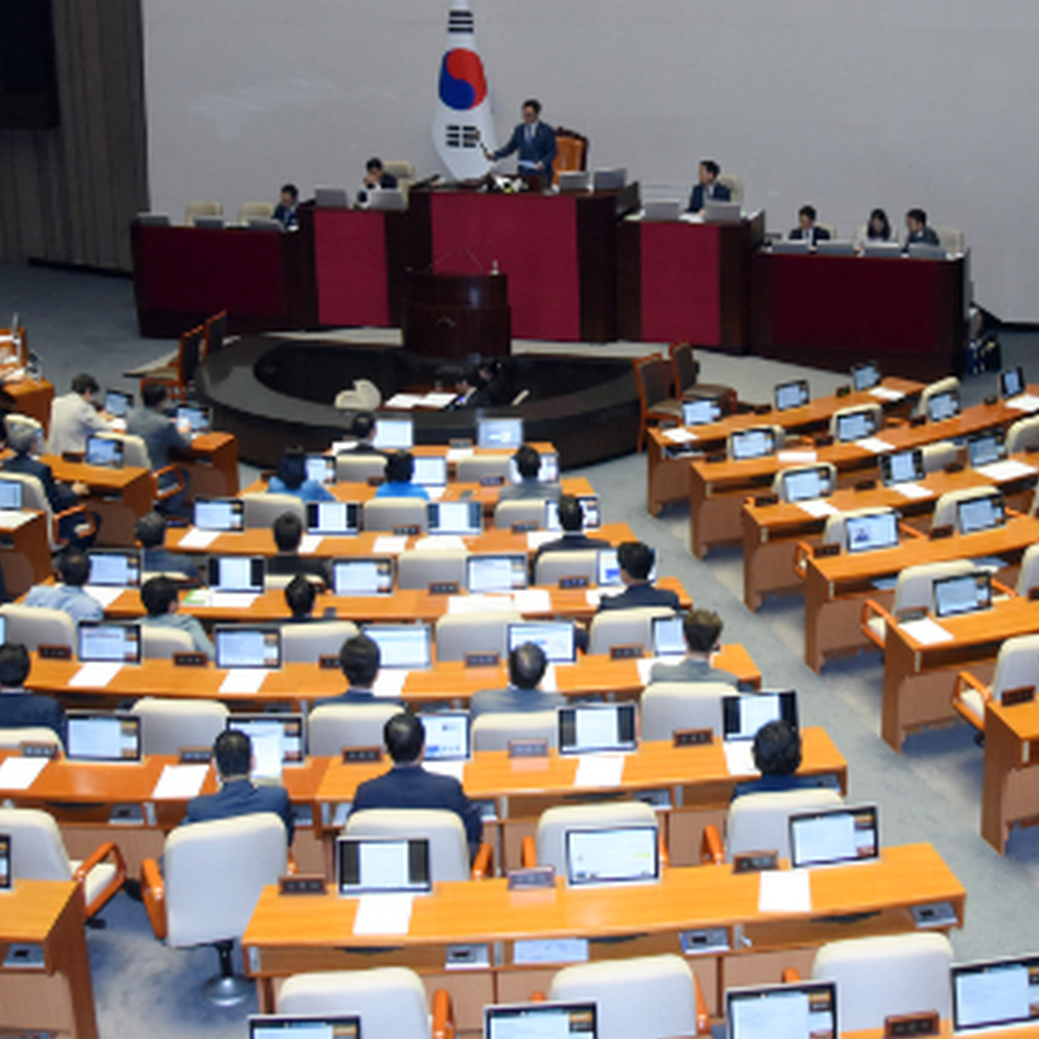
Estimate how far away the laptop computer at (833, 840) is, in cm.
641.8
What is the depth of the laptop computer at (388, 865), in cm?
635.2
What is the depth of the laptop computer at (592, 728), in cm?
748.4
